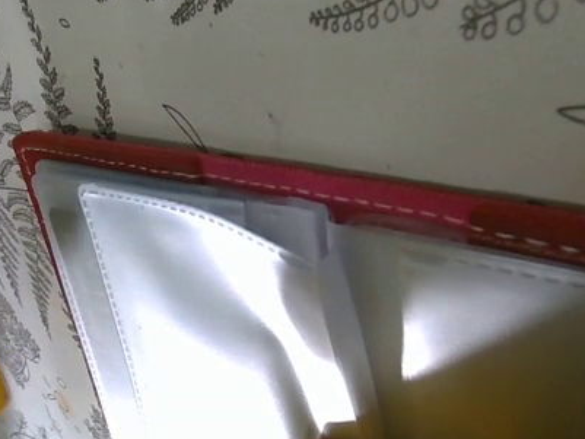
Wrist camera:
Query: the camera and the spot at pixel [476, 296] more than 2 in apart?
Result: yep
Query: Estimate how far from the lens the spot at pixel [29, 63] is.
Result: 4.6 in
Query: is the spot at pixel [105, 315] closer than 10 in to the camera
Result: yep
Query: how far apart the spot at pixel [156, 181] and the spot at pixel [359, 324]
Result: 1.6 in
Query: What's the 3D distance the spot at pixel [105, 315] to the spot at pixel [29, 63]?
Result: 2.2 in
Query: Which is the closer of the two, the spot at pixel [26, 70] or the spot at pixel [155, 99]?
Result: the spot at pixel [155, 99]
